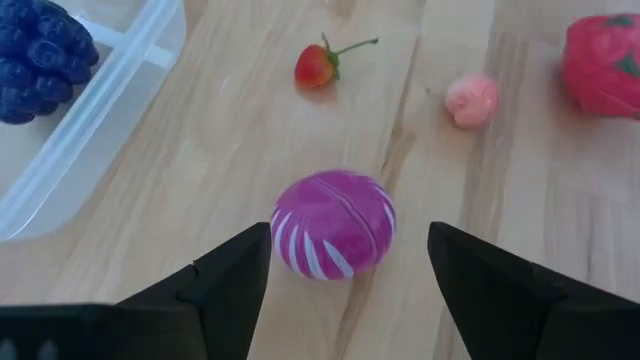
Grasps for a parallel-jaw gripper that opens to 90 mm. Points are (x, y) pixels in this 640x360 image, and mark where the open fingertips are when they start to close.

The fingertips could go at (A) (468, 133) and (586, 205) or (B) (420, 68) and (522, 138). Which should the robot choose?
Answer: B

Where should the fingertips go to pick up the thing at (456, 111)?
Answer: [[429, 85], [499, 134]]

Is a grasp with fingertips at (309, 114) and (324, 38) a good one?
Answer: Yes

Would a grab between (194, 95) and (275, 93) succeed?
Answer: No

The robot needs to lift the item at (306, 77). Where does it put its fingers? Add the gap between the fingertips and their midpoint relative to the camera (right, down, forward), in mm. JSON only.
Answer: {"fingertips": [[277, 73], [355, 75]], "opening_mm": 48, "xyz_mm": [-4, -66, 198]}

